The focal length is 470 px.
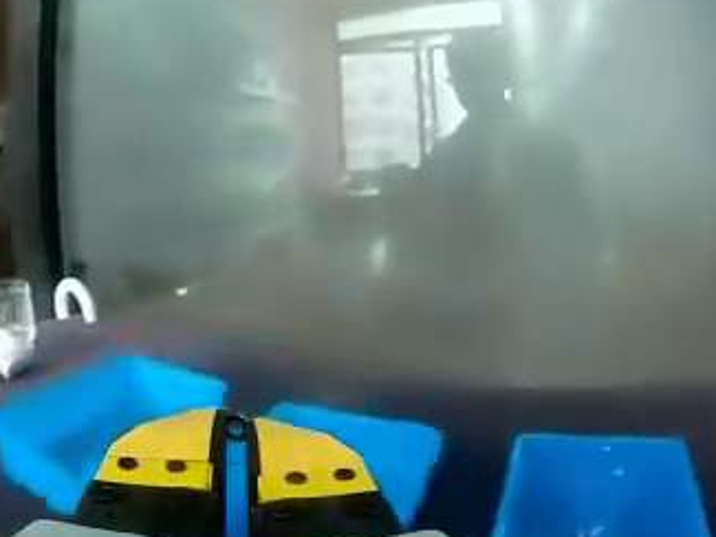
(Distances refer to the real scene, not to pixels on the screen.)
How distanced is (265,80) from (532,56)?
29.6 cm

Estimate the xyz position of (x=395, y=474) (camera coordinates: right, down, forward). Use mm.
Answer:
(31, 137, 290)

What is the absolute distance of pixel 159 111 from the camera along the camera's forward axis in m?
0.564

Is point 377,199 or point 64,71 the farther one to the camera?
point 64,71

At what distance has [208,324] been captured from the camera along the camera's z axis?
0.609m

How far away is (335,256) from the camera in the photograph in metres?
0.514

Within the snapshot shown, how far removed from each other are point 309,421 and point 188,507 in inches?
10.41

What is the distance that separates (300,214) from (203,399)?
0.794ft

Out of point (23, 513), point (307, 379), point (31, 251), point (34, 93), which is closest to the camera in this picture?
point (23, 513)

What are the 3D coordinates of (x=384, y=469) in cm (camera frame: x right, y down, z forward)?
(2.4, 13.6, 29.7)

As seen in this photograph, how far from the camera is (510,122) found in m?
0.411

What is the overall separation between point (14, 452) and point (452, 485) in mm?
304

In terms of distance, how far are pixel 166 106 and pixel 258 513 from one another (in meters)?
0.598

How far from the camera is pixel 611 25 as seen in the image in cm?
34.7

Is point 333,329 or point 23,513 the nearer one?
point 23,513

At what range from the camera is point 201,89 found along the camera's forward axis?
0.530 metres

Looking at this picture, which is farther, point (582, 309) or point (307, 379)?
point (307, 379)

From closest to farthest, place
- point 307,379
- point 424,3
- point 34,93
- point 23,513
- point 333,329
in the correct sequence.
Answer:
point 23,513 → point 424,3 → point 307,379 → point 333,329 → point 34,93

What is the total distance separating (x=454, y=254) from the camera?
463 mm

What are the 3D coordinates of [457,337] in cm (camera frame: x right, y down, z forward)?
(10.5, 7.4, 48.2)

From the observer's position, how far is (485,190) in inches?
17.16

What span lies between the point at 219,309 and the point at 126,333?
13.7 centimetres

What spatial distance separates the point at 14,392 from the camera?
0.374 meters
